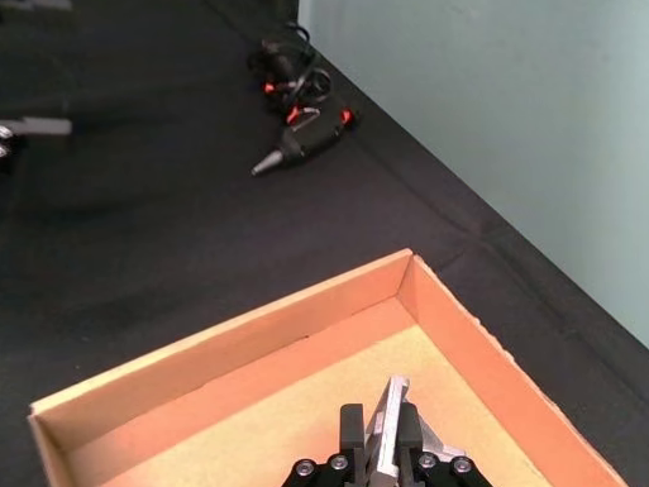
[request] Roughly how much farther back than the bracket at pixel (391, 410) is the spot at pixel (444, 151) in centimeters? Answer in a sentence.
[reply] Behind the bracket at pixel (391, 410), at a greater camera distance, sits the spot at pixel (444, 151), by 65.6cm.
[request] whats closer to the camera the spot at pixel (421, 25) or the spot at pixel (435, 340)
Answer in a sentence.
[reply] Of the spot at pixel (421, 25) and the spot at pixel (435, 340), the camera is closer to the spot at pixel (435, 340).
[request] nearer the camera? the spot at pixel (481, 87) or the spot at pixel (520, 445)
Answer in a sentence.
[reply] Looking at the spot at pixel (481, 87) and the spot at pixel (520, 445), the camera sits closer to the spot at pixel (520, 445).
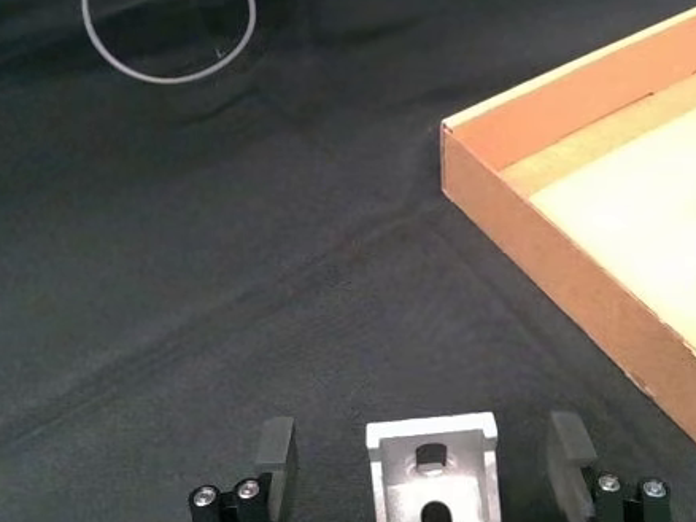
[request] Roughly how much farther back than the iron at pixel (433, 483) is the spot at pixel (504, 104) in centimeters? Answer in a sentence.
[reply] Behind the iron at pixel (433, 483), at a greater camera distance, sits the spot at pixel (504, 104), by 7.1cm.
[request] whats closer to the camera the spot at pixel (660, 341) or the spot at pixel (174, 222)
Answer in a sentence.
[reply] Of the spot at pixel (660, 341) and the spot at pixel (174, 222), the camera is closer to the spot at pixel (660, 341).
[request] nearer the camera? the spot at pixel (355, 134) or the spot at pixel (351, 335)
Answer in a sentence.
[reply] Looking at the spot at pixel (355, 134) and the spot at pixel (351, 335), the camera sits closer to the spot at pixel (351, 335).
